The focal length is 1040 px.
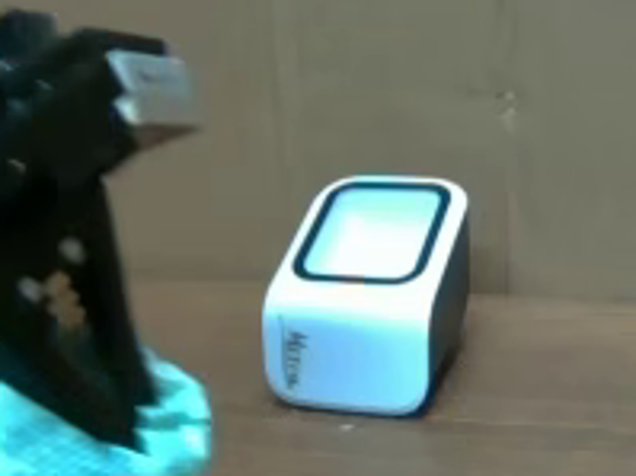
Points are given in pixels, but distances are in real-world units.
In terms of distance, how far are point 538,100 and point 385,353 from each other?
198 millimetres

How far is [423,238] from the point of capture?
1.788 ft

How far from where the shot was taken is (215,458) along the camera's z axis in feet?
1.65

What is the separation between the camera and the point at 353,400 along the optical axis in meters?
0.53

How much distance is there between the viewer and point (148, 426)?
299 millimetres

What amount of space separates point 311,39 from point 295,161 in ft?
0.26

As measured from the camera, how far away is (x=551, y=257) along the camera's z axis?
641mm

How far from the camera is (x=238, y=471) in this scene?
1.609ft

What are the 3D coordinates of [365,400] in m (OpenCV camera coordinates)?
(0.025, 0.083, 0.523)

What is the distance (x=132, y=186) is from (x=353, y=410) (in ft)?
0.96

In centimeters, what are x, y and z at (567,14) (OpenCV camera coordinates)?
(14.3, -12.6, 59.2)

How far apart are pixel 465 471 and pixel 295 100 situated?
29.8 cm

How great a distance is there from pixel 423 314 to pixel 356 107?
0.20m

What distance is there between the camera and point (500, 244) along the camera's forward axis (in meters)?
0.65

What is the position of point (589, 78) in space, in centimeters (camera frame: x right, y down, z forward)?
(15.8, -9.2, 59.8)

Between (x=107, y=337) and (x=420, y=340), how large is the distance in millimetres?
234

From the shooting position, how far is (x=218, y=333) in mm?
646

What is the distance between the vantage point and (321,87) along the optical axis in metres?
0.67
